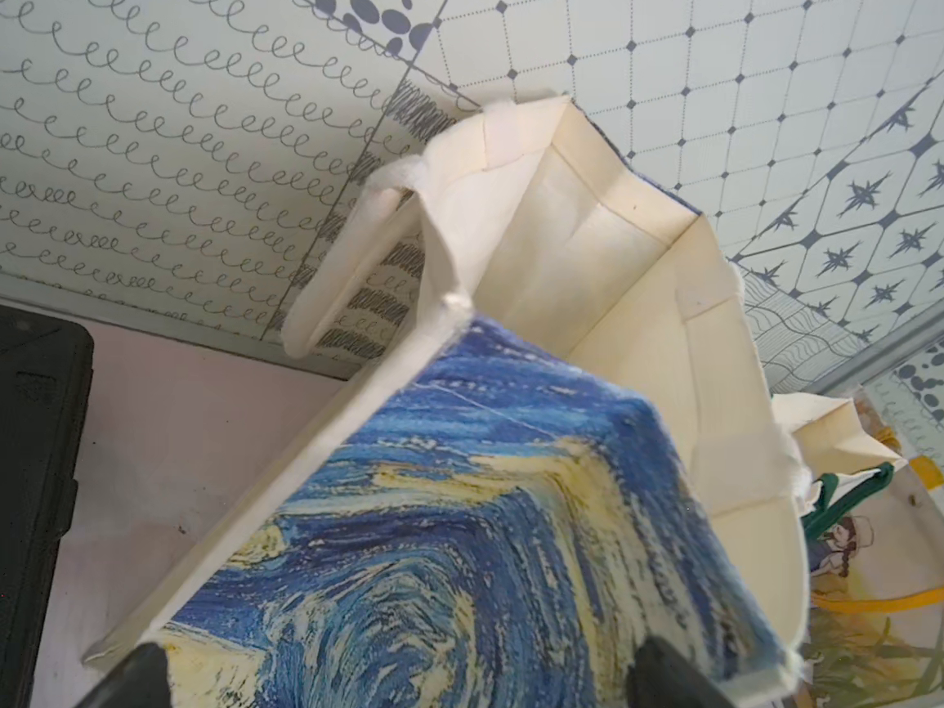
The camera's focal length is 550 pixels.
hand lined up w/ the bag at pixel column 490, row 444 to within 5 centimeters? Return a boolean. true
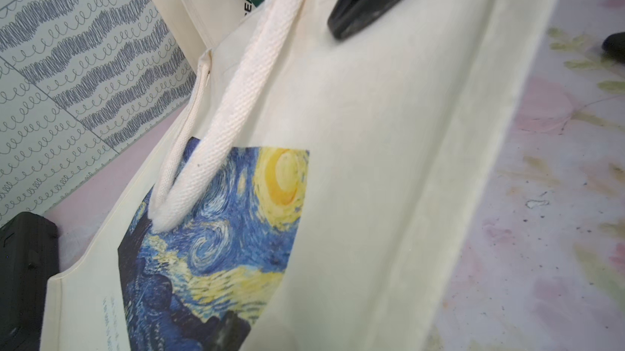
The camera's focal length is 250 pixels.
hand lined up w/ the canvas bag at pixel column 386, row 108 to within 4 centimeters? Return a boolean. false
